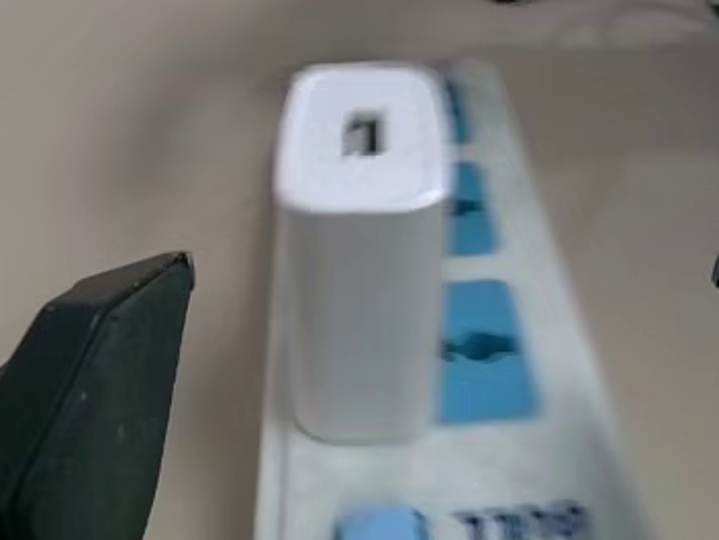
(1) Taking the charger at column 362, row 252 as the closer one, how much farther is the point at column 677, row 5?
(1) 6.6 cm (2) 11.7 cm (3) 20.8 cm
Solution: 3
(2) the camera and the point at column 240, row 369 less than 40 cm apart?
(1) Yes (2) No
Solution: 1
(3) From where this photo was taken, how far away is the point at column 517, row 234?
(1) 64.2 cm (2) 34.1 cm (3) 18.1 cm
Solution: 3
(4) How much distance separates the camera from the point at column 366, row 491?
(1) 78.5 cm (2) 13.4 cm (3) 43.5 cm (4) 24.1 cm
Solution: 2
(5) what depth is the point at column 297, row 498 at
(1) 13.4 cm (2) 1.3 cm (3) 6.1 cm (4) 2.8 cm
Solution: 1
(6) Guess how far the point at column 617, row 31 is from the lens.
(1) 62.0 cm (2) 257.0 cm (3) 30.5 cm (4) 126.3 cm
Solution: 3
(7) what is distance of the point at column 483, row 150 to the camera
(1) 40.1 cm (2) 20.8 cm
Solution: 2
